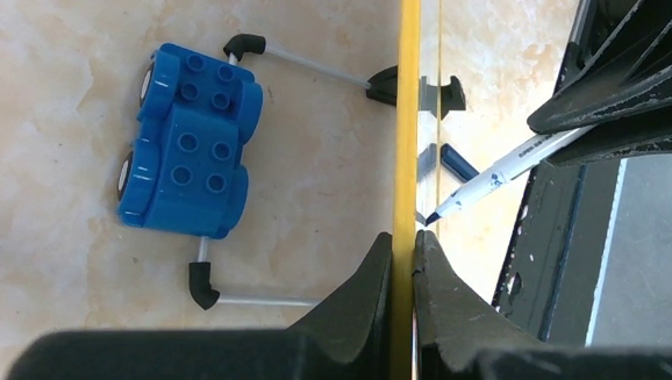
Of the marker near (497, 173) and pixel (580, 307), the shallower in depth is the marker near (497, 173).
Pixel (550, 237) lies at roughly 43.3 cm from the camera.
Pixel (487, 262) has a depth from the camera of 39.1 cm.
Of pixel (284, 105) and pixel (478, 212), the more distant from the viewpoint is pixel (478, 212).
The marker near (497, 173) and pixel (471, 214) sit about 20.7 cm from each other.
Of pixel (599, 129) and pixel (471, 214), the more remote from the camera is pixel (471, 214).
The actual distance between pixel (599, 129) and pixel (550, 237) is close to 28.4 cm.
